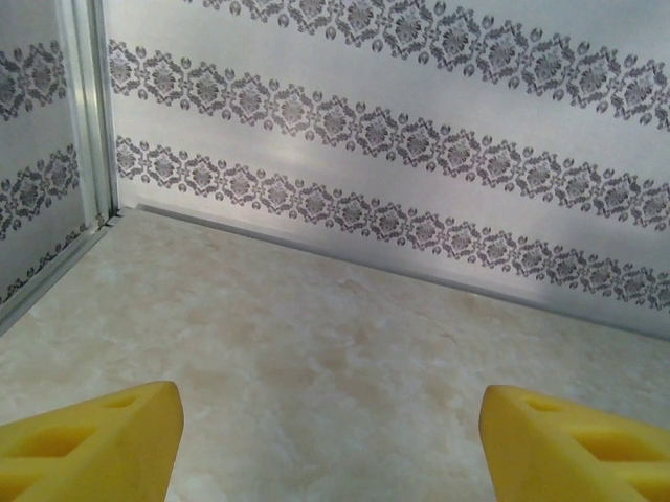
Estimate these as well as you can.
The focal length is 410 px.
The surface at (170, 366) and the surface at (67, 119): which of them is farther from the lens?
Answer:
The surface at (67, 119)
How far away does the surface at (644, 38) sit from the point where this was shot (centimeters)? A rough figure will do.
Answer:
48 cm
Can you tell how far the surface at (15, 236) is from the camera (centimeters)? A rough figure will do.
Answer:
51 cm
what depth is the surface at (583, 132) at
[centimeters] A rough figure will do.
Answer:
54 cm
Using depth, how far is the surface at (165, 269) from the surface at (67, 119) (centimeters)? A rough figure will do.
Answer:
24 cm
